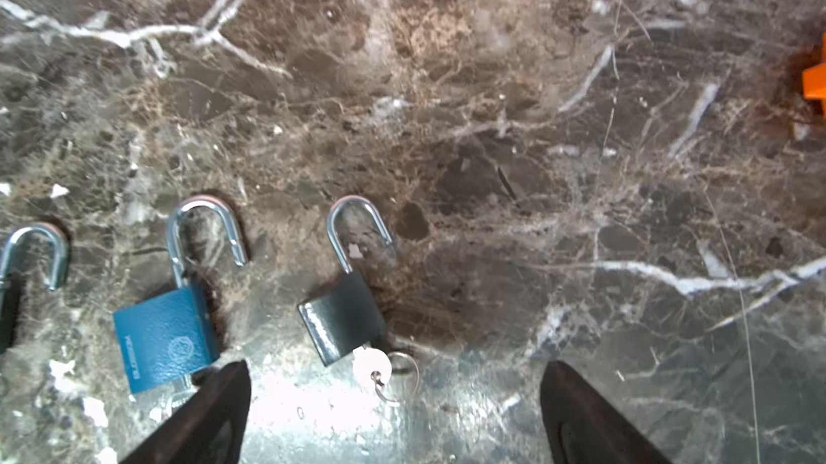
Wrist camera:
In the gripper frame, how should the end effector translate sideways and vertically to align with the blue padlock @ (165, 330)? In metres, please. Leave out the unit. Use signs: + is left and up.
+0.097, -0.028
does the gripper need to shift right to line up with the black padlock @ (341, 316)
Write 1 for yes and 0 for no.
0
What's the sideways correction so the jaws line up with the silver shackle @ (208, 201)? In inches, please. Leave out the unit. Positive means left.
+3.3
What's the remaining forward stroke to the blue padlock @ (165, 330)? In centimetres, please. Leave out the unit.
4.3
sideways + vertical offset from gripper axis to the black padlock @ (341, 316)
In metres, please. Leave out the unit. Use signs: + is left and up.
+0.020, -0.024
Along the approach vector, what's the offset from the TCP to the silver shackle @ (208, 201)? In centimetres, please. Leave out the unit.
7.8
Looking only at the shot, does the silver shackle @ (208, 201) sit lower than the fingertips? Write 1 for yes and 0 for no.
0
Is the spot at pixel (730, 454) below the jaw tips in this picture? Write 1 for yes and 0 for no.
1
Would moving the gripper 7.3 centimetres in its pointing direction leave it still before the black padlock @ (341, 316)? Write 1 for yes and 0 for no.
0
